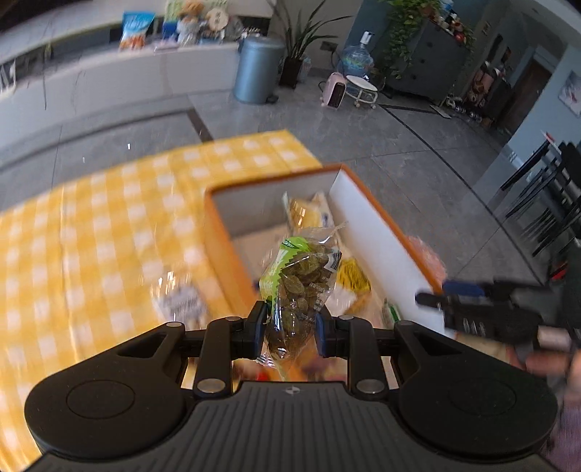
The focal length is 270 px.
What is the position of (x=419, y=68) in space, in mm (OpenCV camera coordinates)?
(1254, -1700, 2038)

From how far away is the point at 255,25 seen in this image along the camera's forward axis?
4.546ft

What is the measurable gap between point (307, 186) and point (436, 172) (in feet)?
5.167

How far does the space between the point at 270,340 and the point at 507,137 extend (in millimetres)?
5422

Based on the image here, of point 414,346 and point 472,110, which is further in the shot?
point 472,110

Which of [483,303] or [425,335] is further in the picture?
[483,303]

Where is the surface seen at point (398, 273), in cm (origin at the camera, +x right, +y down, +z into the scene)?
(14.8, 4.4, 35.6)

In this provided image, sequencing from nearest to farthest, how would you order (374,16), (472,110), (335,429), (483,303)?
(335,429), (483,303), (374,16), (472,110)

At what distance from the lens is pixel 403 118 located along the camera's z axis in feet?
6.629

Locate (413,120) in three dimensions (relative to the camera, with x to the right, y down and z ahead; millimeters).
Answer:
(1093, -1091, 2083)

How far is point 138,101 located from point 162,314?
1.456m

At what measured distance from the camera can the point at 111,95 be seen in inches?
42.22

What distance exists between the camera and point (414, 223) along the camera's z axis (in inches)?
46.68

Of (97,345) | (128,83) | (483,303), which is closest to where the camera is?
(483,303)

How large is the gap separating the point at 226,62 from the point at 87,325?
1.589m

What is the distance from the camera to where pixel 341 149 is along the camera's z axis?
4.536 ft

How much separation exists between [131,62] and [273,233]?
1365 mm

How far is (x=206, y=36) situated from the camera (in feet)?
3.944

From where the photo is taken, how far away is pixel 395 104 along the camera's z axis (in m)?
2.202

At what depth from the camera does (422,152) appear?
170.2 centimetres

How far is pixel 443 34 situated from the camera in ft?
5.671

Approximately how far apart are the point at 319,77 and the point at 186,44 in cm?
124.9

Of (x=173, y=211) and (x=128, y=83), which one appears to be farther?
(x=128, y=83)
